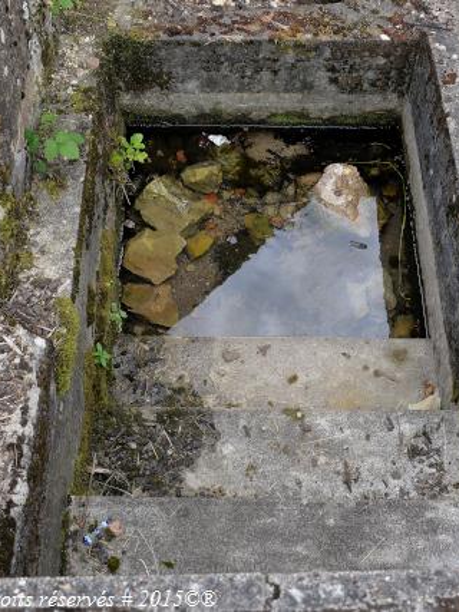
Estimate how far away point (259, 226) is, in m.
4.977
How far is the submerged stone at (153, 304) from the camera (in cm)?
462.5
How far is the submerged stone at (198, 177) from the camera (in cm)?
507.4
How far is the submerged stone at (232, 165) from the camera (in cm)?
521.5
